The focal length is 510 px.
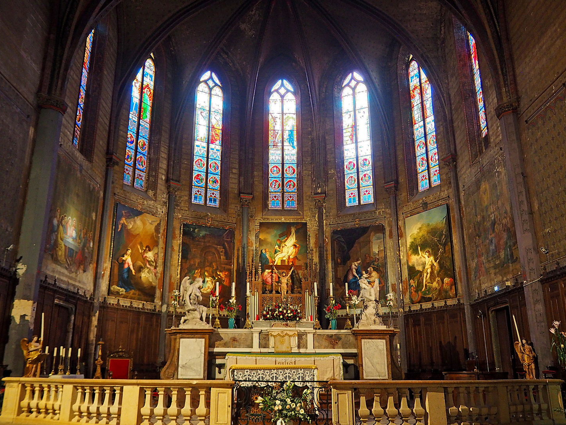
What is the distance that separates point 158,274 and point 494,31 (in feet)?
49.8

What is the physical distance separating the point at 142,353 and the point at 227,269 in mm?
5065

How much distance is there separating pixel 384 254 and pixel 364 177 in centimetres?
403

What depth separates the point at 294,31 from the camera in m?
25.3

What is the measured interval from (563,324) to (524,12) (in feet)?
29.7

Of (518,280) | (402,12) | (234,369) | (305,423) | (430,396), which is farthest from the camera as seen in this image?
(402,12)

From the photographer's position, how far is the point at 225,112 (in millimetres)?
25611

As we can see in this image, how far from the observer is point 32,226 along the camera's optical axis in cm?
1420

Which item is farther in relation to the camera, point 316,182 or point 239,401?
point 316,182

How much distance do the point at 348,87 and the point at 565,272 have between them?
15.7 meters

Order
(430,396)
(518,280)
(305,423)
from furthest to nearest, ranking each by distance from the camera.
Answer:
(518,280), (305,423), (430,396)

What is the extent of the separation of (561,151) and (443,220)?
7.16m

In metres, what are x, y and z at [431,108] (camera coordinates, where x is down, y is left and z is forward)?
(-4.45, -6.38, 21.89)

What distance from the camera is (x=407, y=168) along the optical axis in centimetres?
2220

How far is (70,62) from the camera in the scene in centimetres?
1611

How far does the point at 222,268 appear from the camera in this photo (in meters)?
22.5

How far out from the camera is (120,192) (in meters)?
20.2

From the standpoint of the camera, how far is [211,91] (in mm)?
25626

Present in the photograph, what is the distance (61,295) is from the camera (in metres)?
15.8

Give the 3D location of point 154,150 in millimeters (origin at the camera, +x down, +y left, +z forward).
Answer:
(-2744, 5670, 22502)

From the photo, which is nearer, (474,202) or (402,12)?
(474,202)

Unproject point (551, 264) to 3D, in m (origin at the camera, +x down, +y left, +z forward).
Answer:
(1.35, -6.96, 13.23)
